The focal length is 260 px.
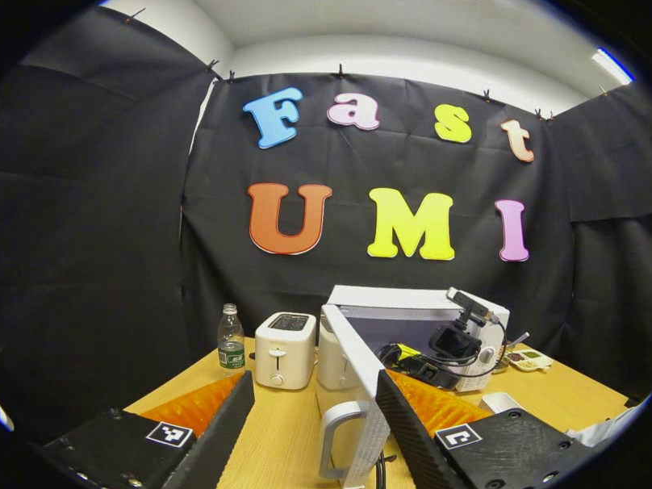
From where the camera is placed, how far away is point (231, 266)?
882 millimetres

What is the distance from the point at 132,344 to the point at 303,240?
729 mm

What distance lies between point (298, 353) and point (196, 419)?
0.44 metres

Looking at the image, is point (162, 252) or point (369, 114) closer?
point (162, 252)

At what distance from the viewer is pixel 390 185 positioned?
0.93m

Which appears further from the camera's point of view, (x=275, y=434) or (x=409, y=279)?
(x=409, y=279)

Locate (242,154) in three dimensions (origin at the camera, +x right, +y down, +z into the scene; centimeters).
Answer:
(-32.8, -41.1, 93.2)

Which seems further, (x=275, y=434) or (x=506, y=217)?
(x=506, y=217)

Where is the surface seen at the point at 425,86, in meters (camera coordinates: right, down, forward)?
(0.472, -0.864, 0.943)

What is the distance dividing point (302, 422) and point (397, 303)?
0.33 meters

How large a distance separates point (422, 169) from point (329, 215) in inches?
16.94

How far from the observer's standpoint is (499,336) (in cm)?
43.0

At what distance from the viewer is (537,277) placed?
81.9 cm

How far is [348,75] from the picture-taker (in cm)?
97.1

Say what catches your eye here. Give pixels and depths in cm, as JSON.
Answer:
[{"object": "table", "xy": [286, 452], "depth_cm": 27.0}]

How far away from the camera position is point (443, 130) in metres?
0.94

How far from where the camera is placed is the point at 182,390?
39.8cm

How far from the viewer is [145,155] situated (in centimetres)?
66.2
